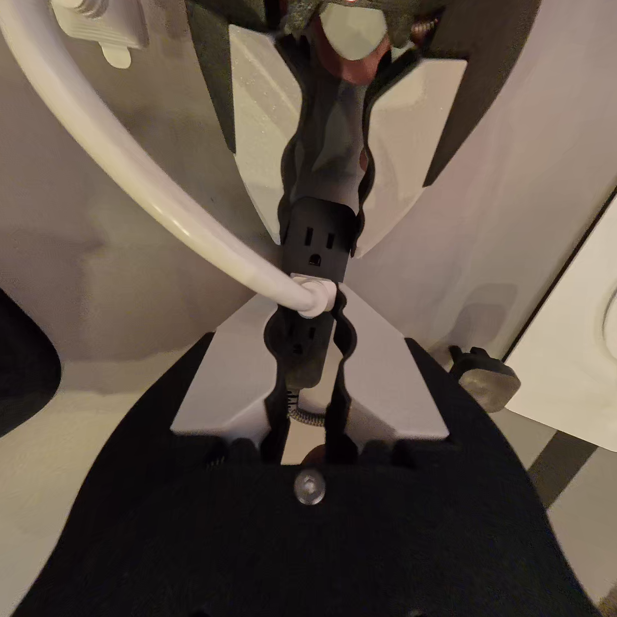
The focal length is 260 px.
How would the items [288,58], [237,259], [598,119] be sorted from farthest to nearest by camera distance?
[598,119], [288,58], [237,259]

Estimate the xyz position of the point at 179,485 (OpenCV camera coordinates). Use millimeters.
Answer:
(-25, 34, 49)

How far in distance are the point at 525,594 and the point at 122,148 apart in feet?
0.321

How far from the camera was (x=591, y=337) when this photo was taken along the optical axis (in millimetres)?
197

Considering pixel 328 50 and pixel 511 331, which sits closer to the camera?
pixel 328 50

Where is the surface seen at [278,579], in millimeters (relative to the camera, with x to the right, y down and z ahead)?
(-4, 41, 39)

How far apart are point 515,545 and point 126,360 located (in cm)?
22.0

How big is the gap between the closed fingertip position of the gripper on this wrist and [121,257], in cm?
12.6

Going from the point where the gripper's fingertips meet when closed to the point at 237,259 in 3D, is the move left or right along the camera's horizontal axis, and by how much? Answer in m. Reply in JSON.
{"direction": "left", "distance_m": 0.017}

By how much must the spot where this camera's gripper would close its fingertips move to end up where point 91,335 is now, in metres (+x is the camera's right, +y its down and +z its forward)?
(-0.152, 0.034, 0.029)

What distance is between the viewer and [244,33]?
8.1cm

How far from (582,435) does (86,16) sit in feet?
1.283

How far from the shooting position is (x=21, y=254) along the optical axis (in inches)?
6.51

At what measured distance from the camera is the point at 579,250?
180 mm

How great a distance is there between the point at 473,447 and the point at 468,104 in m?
0.103

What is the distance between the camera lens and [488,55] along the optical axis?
0.247ft

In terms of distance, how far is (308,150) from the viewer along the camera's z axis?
0.525 ft

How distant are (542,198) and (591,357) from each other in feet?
0.433

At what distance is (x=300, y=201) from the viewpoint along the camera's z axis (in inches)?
5.74

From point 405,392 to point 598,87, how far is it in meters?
0.235

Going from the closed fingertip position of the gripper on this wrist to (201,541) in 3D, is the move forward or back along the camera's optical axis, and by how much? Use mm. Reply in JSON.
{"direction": "back", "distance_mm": 110}

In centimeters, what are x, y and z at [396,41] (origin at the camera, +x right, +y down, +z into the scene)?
(2.6, -7.8, 7.6)

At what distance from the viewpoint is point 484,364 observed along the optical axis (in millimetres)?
157

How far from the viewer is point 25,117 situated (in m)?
0.148

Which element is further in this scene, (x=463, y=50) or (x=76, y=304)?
(x=76, y=304)

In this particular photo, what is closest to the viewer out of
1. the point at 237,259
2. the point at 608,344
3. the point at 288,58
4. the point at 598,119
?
the point at 237,259
